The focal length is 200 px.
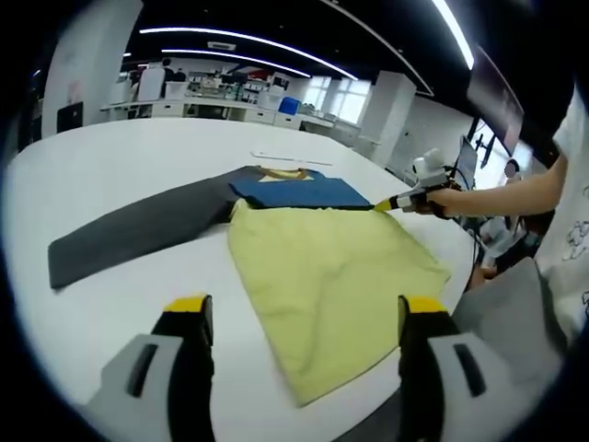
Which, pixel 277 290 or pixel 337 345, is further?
pixel 277 290

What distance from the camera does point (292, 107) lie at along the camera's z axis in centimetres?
252.4

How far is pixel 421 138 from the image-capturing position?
4.255 m

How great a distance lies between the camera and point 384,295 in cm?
23.1

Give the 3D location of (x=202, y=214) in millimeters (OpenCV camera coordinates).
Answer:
(-145, -3, 254)

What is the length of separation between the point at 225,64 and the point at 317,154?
22.041 feet

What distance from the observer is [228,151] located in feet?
1.682

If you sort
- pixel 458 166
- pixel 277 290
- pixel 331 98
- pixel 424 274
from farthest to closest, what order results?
pixel 331 98 → pixel 458 166 → pixel 424 274 → pixel 277 290

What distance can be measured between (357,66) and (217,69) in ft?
14.674

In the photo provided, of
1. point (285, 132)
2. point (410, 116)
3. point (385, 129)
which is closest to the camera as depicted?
point (285, 132)

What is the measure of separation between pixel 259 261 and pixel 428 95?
6100 mm

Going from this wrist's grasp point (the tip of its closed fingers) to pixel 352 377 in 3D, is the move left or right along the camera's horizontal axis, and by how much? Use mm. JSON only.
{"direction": "right", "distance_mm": 48}

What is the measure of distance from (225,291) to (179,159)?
371 mm

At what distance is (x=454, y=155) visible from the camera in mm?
3588

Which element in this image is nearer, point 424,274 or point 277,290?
point 277,290

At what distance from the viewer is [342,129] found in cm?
269.5

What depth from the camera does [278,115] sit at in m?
2.336

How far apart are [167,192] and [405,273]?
1.382ft

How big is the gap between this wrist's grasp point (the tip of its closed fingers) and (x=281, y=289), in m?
0.081

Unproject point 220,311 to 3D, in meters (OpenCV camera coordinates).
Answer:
(-0.078, 0.090, 0.155)

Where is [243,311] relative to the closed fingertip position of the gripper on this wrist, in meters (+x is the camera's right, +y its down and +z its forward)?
(-0.055, 0.041, 0.040)

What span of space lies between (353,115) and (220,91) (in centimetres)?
390.3

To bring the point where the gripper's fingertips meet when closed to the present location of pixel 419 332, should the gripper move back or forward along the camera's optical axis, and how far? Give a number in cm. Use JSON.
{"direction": "back", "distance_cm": 6.2}

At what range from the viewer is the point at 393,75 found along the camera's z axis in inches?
137.96

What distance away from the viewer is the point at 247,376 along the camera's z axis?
112 mm

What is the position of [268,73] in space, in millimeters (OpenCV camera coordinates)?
(-1240, -5105, 5512)

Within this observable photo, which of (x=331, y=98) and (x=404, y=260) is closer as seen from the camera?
(x=404, y=260)
